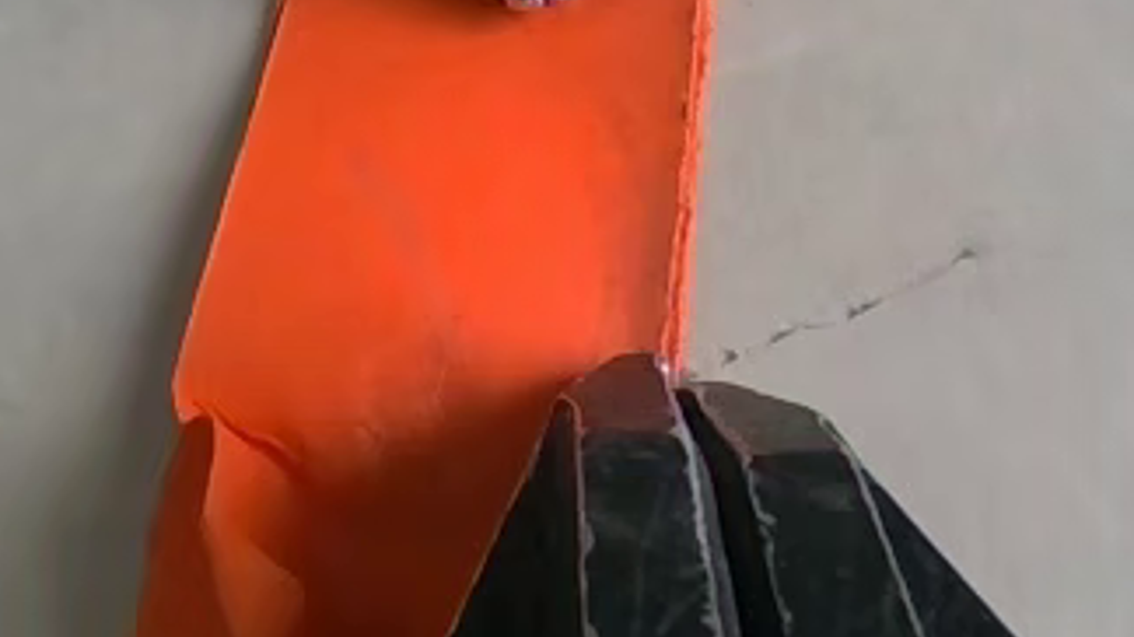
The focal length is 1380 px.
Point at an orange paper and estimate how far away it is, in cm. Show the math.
Position in the image: (456, 225)
Edge pixels: (238, 157), (689, 274)
Size in the image = √((689 − 238)² + (274 − 157)²) = 466 px
True size ≈ 3.9 cm
Depth = focal length × true size / size in the image = 1380 × 3.9 / 466 = 11.5 cm
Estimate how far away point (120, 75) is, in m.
0.117
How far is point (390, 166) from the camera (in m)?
0.114
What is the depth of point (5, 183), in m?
0.113
